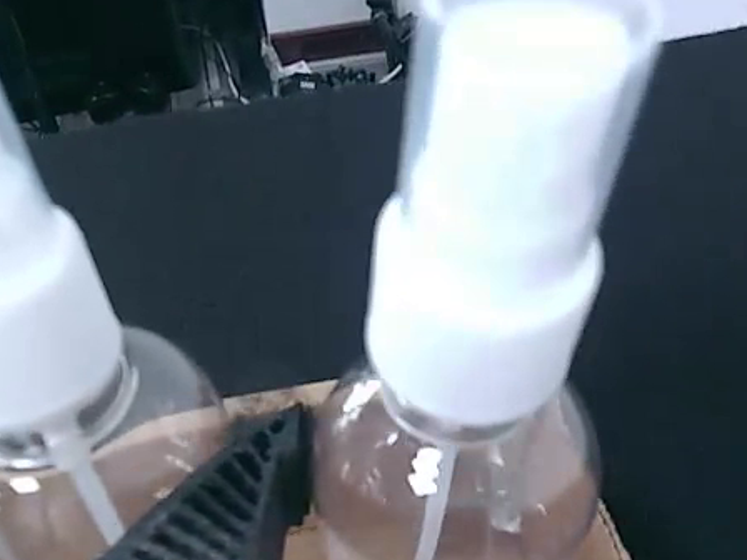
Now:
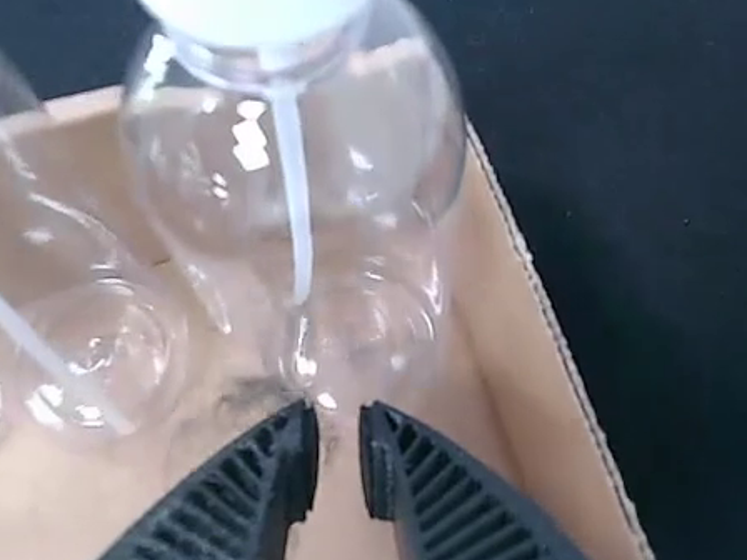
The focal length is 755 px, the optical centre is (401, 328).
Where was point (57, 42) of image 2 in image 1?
[186, 331]
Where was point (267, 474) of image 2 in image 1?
on the gripper
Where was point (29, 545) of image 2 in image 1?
out of view
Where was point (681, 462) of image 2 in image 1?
out of view
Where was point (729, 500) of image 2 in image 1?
out of view
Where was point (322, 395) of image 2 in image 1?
out of view
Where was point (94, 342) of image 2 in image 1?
out of view
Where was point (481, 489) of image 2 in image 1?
out of view
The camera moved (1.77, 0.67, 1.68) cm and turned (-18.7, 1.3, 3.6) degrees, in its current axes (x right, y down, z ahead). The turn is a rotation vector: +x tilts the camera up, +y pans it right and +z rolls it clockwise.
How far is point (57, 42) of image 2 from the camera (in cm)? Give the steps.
Match in image 1: (186, 331)
Lens distortion: small
Corrected for the turn = (186, 331) rotated by (18.7, -1.3, -3.6) degrees = (148, 90)
Disparity in x = 148 − 57 = 91 px
Pixels from centre = 148 − 401 = -253 px
Depth = (focal length × move right − pixels from centre × move ahead) ÷ disparity = (755 × 1.77 − (-253) × 1.68) ÷ 91 = (1336.35 − (-425.04)) ÷ 91 = 1761.39 ÷ 91 = 19.4 cm
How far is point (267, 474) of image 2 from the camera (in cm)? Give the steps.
Match in image 1: it moves with the camera, so can't triangulate
Depth ≈ 11.0 cm
